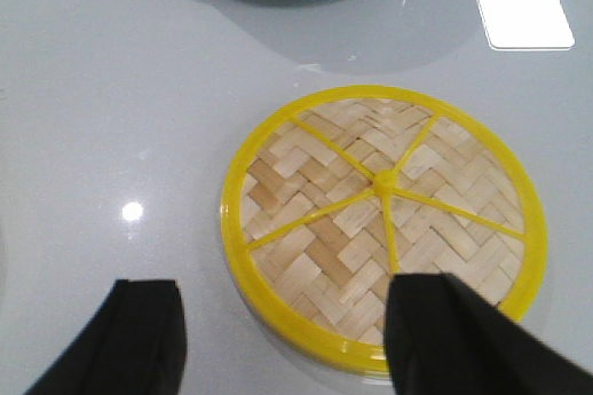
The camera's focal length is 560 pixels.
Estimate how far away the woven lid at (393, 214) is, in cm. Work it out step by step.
Real size ≈ 21.8 cm
Edge pixels: (237, 281), (517, 162)
Size in pixels = √((517 − 237)² + (281 − 162)²) = 304 px
Depth = focal length × real size ÷ size in pixels = 560 × 21.8 ÷ 304 = 40.2 cm
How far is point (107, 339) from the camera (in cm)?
9.3
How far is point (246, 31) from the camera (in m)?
0.52
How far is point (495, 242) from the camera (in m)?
0.37
